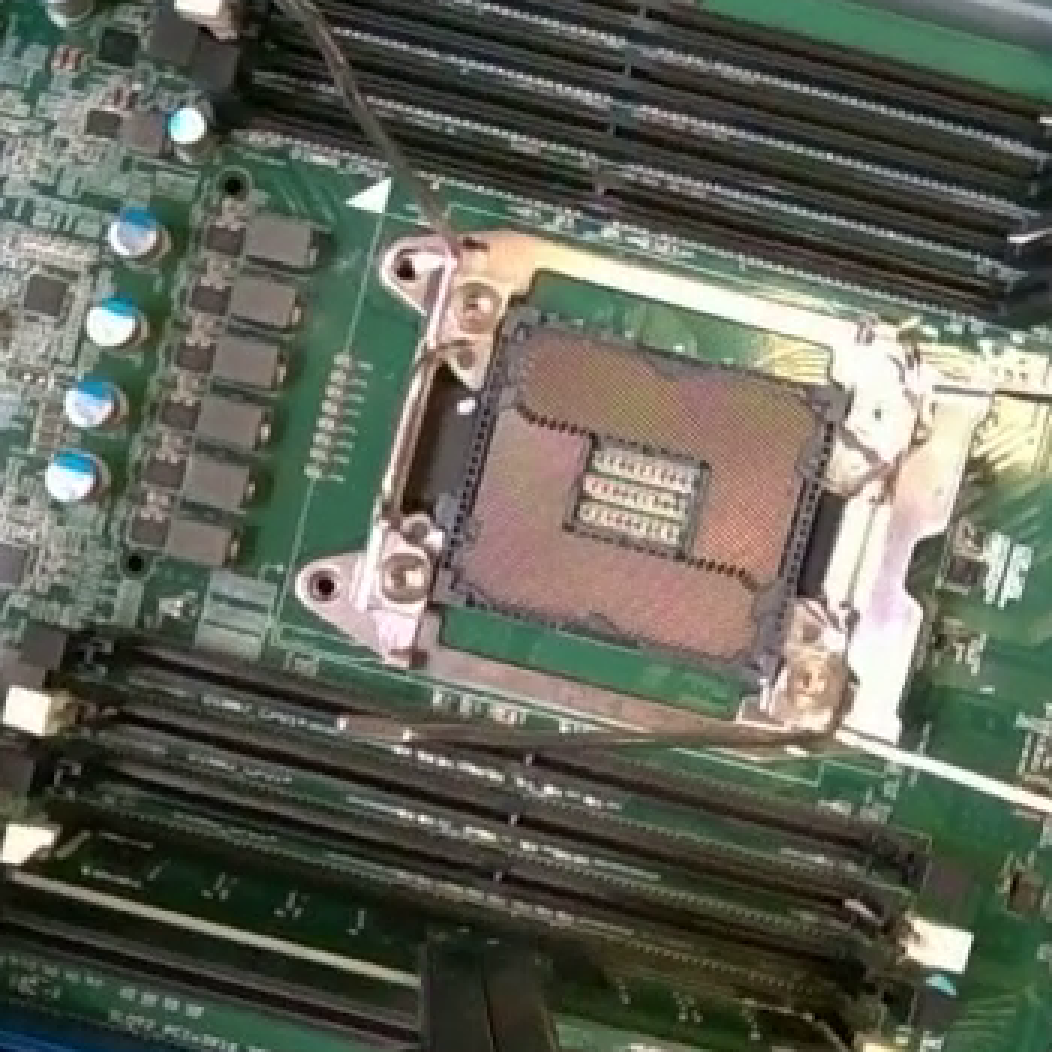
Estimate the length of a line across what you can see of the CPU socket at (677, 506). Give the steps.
Real size ≈ 8.5 cm
Edges: (397, 436), (907, 565)
Size in the image = √((907 − 397)² + (565 − 436)²) = 526 px
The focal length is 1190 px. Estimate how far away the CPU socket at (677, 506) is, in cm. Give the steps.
Distance from the camera = focal length × real size ÷ size in the image = 1190 × 8.5 ÷ 526 = 19.2 cm
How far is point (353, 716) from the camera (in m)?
0.20
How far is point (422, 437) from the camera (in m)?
0.20
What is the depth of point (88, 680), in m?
0.20
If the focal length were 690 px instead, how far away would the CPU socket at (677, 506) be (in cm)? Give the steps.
Distance from the camera = focal length × real size ÷ size in the image = 690 × 8.5 ÷ 526 = 11.2 cm
